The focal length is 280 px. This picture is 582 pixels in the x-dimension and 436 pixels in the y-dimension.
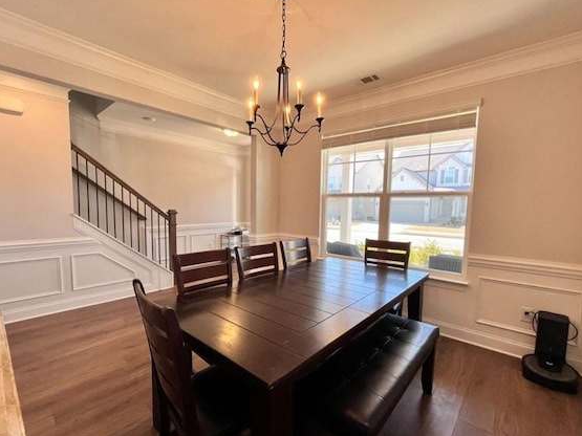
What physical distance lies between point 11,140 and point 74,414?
282 cm

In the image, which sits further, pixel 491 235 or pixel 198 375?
pixel 491 235

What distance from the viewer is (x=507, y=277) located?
2527 mm

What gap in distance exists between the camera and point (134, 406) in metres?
1.75

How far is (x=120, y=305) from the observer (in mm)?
3396

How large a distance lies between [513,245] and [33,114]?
492 cm

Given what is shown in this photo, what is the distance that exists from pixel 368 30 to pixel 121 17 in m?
1.77

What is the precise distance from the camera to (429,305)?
293 centimetres

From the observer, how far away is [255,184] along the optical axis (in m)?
3.96

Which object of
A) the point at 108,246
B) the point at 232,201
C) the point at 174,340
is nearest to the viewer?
the point at 174,340

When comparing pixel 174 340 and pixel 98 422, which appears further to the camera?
pixel 98 422

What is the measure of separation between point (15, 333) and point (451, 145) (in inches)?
181

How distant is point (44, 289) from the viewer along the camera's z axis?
304 centimetres

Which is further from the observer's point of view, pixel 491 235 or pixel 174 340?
pixel 491 235

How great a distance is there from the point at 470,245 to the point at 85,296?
170 inches

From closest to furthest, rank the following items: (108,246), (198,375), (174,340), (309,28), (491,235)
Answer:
(174,340)
(198,375)
(309,28)
(491,235)
(108,246)

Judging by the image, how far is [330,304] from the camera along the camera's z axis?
5.35ft

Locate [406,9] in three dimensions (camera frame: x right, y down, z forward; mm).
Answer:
(756, -1366, 1931)

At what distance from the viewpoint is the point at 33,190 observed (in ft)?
9.78

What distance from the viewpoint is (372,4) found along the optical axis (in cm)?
188

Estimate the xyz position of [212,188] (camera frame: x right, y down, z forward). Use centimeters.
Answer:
(-169, -63, 601)

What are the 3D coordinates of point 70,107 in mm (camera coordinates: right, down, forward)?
(-3121, -1557, 3953)

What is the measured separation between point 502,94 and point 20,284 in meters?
5.06
